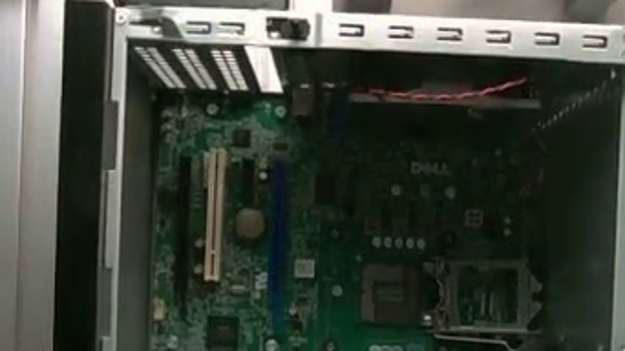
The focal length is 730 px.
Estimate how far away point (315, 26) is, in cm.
32.3
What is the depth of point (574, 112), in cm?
40.8
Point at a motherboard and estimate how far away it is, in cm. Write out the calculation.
Pixel: (357, 234)
Opposite edges: (151, 276), (536, 292)
Apparent size = √((536 - 151)² + (292 - 276)²) = 385 px
Physical size ≈ 25.0 cm
Depth = focal length · physical size / apparent size = 730 · 25.0 / 385 = 47.4 cm
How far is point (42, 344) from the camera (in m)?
0.493
